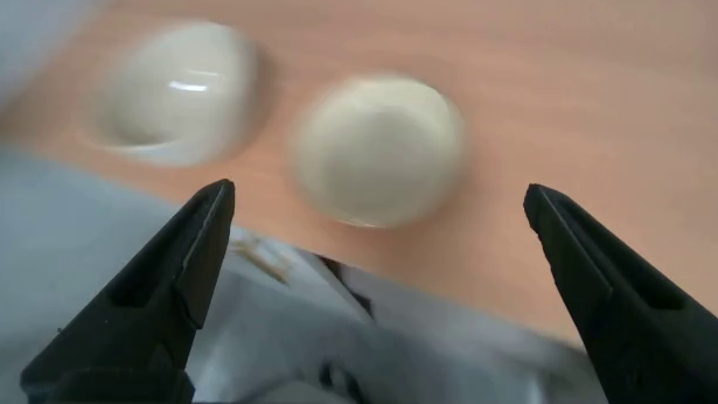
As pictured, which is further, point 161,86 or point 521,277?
point 161,86

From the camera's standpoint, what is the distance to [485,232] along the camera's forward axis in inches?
11.07

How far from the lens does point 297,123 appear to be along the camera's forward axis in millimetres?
381

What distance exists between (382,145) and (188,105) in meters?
0.249

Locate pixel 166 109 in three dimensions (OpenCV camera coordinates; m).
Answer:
(-0.229, -0.111, 0.450)

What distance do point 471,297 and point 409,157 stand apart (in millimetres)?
126

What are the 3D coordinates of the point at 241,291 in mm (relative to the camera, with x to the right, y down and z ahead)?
(-357, 269, 1150)

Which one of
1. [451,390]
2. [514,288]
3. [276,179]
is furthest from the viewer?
[451,390]

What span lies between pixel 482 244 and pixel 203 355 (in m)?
1.101

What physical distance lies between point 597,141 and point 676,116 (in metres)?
0.059

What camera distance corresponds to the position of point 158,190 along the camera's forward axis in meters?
0.392

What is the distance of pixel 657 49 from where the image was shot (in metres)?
0.318

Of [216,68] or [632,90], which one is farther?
[216,68]

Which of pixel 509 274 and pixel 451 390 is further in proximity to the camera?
pixel 451 390

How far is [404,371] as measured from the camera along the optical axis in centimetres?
97.0

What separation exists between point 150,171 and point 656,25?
1.659 feet

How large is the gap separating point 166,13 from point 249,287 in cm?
80.4

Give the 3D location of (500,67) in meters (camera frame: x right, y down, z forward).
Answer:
(0.128, -0.123, 0.348)

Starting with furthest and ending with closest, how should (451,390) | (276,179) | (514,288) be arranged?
(451,390), (276,179), (514,288)

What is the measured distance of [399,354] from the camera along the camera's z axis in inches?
38.50

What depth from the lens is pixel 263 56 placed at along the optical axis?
1.448 ft

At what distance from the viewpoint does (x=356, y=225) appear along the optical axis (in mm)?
293

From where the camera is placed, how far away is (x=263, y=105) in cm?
40.6
